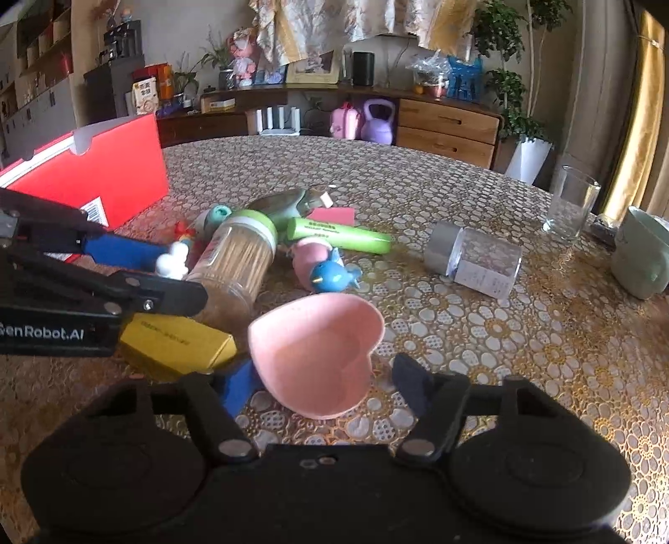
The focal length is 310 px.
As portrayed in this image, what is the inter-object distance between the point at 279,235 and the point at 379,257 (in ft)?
0.264

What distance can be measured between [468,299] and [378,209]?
0.460 ft

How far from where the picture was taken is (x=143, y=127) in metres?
0.268

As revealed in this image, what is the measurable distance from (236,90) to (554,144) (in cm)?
182.5

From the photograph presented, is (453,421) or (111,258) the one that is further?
(111,258)

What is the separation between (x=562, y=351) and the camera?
0.171 meters

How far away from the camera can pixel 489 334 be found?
0.186 metres

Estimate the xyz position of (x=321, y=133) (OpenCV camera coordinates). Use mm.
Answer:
(-46, -904, 1699)

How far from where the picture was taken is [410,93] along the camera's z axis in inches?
54.10

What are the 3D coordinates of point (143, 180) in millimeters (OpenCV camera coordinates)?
(-213, -120, 299)

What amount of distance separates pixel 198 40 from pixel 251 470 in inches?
97.62

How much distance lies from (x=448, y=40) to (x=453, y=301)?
168.8cm

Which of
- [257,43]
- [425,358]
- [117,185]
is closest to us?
[425,358]

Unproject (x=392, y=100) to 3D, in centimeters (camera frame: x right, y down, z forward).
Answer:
(32.1, -93.2, 135.3)

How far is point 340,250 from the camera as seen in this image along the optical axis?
0.247 metres

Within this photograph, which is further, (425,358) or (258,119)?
(258,119)

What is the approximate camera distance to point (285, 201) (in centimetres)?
22.6

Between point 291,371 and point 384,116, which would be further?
point 384,116

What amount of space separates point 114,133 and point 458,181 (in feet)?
1.388

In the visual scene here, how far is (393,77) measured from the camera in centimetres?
149.6

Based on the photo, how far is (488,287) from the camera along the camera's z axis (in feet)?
0.651

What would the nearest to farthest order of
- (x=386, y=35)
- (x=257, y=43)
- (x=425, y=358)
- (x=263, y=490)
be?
(x=263, y=490)
(x=425, y=358)
(x=386, y=35)
(x=257, y=43)

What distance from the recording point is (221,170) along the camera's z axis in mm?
402
